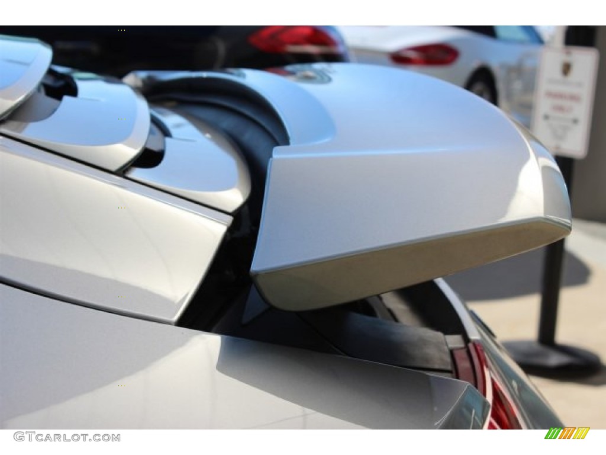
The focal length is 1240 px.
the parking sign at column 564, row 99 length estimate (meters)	0.4
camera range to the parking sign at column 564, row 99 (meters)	4.7
